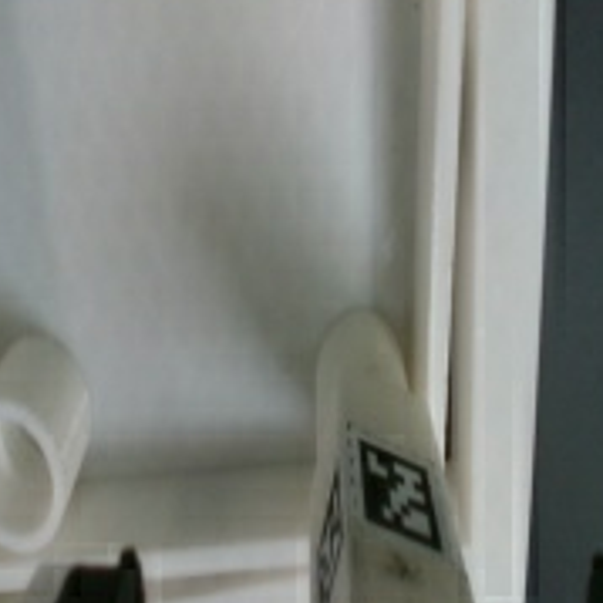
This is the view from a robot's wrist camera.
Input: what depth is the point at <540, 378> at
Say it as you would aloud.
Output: One hundred ninety-seven millimetres
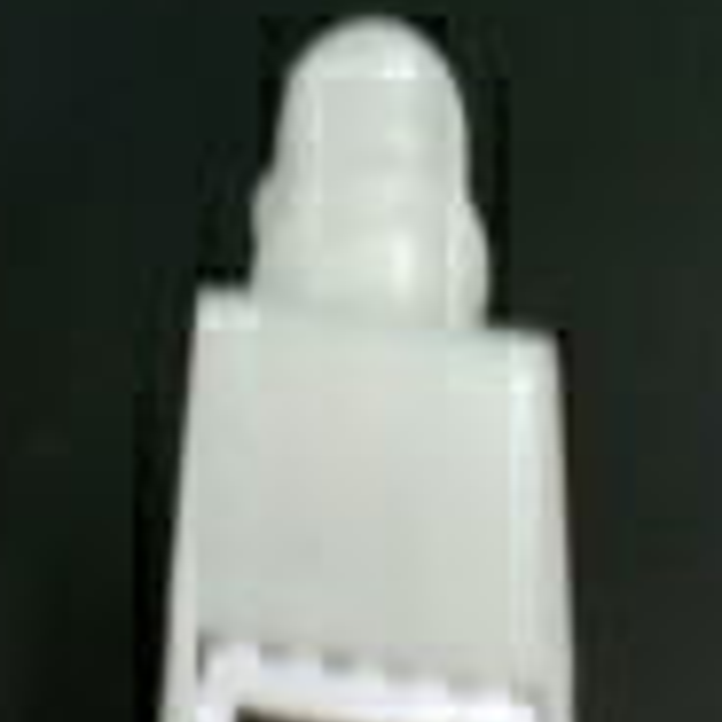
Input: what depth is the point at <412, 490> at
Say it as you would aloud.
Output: One hundred millimetres
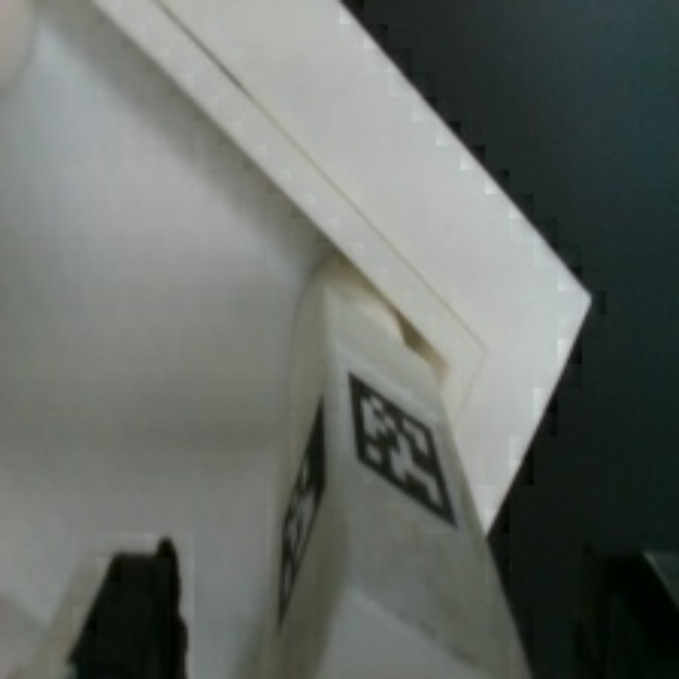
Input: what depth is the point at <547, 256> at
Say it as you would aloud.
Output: One hundred twenty-three millimetres
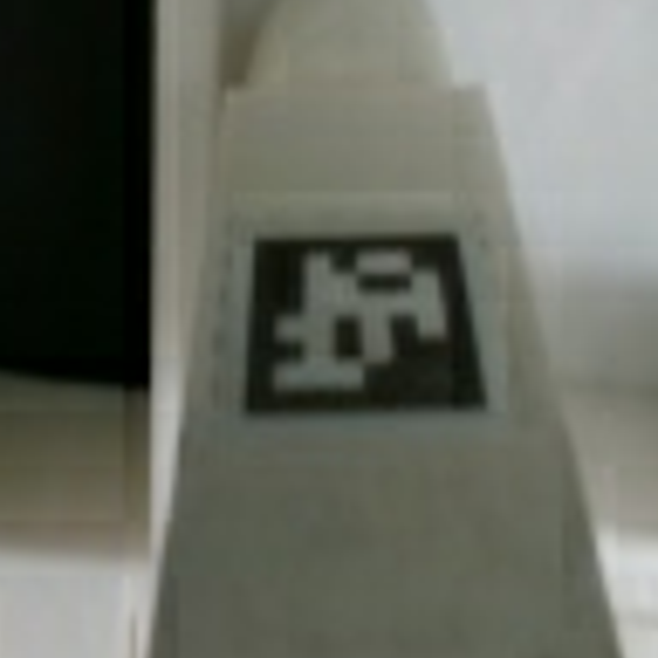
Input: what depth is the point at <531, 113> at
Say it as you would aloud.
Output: One hundred fifty-seven millimetres
